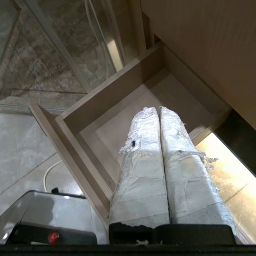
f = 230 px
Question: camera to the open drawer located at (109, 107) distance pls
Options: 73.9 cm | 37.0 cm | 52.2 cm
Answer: 73.9 cm

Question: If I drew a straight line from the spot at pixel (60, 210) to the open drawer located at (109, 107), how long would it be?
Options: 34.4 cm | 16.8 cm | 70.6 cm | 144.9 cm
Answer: 34.4 cm

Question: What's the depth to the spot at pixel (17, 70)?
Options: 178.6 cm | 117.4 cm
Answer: 117.4 cm

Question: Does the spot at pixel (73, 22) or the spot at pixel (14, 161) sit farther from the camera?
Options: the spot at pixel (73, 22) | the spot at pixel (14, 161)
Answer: the spot at pixel (73, 22)

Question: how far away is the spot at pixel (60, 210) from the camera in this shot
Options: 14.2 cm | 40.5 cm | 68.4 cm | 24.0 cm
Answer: 68.4 cm

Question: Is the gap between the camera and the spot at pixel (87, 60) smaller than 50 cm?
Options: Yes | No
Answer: No

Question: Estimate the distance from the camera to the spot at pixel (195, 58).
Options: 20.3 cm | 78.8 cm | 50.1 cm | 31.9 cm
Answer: 50.1 cm

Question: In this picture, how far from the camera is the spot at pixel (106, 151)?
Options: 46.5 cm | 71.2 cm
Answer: 71.2 cm

